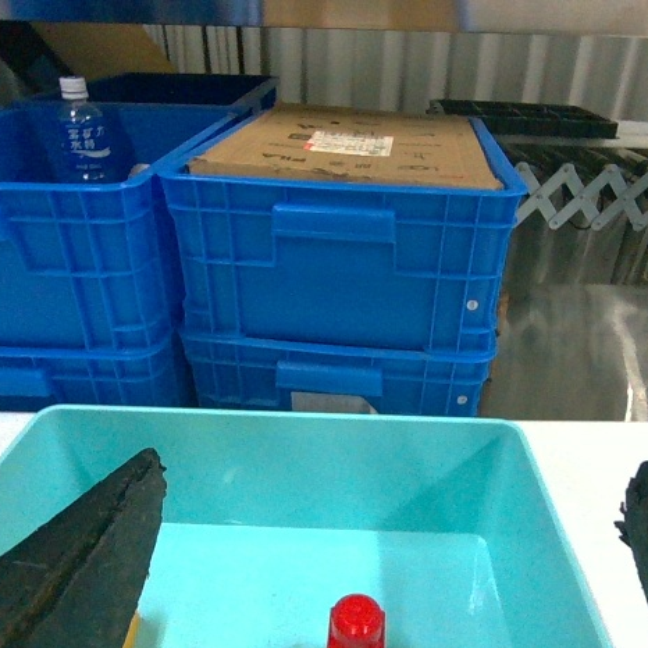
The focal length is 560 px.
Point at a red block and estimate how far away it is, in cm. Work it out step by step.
Position in the image: (356, 633)
Edges: (328, 630), (385, 630)
Span in pixels = 385 - 328 = 57 px
True span ≈ 2.9 cm
Depth = focal length · true span / span in pixels = 560 · 2.9 / 57 = 28.5 cm
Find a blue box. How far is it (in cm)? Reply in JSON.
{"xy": [537, 480], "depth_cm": 31.5}
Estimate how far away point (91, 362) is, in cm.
51.8
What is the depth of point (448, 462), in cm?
37.2
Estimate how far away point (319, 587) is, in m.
0.364
